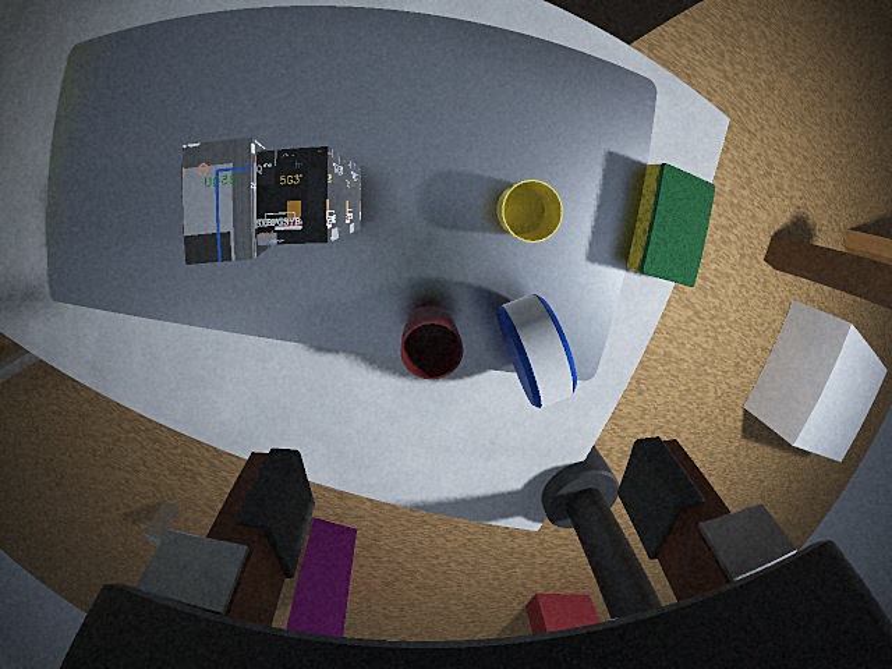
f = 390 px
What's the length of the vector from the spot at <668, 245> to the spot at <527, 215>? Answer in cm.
12.6
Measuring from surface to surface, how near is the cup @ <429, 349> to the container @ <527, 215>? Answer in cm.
7.9
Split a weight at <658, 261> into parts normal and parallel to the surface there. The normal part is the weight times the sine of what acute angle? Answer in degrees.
90
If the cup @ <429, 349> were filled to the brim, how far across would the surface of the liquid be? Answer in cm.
4.2
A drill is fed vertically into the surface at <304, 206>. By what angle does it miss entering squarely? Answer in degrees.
0
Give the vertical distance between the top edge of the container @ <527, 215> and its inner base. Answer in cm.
3.2
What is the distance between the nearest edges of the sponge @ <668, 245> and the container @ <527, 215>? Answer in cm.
8.5
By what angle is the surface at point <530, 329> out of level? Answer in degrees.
47
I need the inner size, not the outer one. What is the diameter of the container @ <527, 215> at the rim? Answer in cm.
4.4
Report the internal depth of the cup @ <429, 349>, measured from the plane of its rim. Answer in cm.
4.7
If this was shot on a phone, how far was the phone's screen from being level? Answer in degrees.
19
